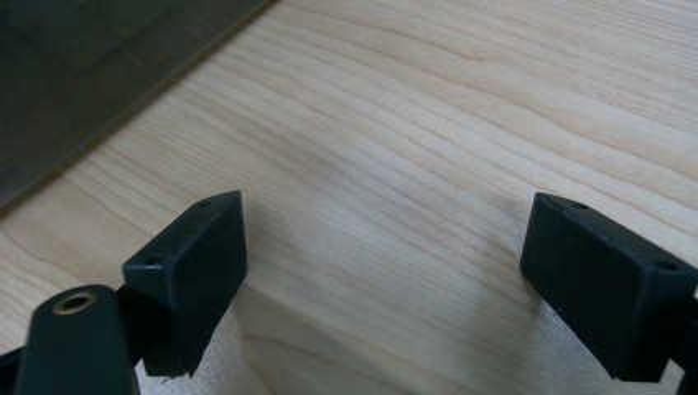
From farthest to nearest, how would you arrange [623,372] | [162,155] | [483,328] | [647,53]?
1. [647,53]
2. [162,155]
3. [483,328]
4. [623,372]

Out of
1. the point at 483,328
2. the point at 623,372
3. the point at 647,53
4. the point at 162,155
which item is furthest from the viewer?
the point at 647,53

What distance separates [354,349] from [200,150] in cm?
8.1

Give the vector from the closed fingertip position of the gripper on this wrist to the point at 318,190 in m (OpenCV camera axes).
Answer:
(-0.018, -0.009, 0.001)

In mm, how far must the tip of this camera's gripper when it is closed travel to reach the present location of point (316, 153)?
29

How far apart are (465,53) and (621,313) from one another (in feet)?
0.36

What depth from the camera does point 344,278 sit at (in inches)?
3.93

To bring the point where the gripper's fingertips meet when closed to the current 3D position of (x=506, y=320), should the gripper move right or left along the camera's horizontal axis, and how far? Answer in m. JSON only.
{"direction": "right", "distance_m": 0.033}

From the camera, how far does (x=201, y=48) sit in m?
0.14

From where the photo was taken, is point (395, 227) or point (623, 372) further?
point (395, 227)

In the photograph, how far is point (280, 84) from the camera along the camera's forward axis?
0.440 feet

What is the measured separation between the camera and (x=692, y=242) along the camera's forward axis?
10.4cm

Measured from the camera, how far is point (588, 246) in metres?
0.07

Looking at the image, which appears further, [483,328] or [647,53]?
[647,53]

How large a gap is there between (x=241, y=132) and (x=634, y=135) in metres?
0.14

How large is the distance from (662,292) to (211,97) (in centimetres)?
13.6

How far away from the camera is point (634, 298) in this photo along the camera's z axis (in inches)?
2.37

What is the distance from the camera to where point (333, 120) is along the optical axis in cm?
12.6

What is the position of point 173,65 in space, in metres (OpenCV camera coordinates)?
(-0.067, -0.051, 0.137)

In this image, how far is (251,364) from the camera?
90 mm

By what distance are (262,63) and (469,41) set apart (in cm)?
8.4

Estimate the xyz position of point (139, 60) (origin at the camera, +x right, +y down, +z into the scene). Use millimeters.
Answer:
(-81, -53, 138)

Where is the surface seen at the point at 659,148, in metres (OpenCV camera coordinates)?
(0.105, -0.016, 0.120)

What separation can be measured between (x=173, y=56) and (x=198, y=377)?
0.381 feet

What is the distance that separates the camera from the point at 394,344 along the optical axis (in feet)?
0.30

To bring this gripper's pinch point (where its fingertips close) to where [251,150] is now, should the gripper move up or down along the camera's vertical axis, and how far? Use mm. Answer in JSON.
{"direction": "up", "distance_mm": 22}

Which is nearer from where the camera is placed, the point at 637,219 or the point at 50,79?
the point at 637,219
